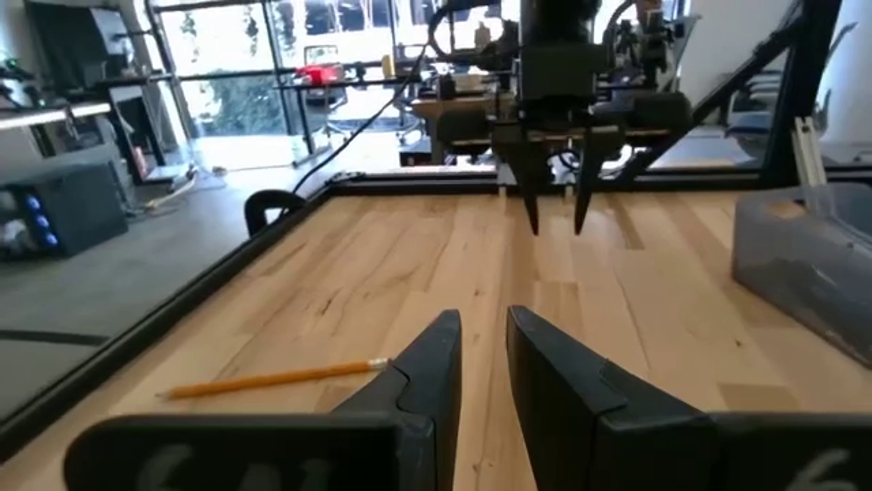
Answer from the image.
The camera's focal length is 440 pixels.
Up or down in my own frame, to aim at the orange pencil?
down

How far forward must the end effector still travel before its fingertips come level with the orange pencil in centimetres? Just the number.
20

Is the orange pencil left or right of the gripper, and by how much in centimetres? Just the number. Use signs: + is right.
-15

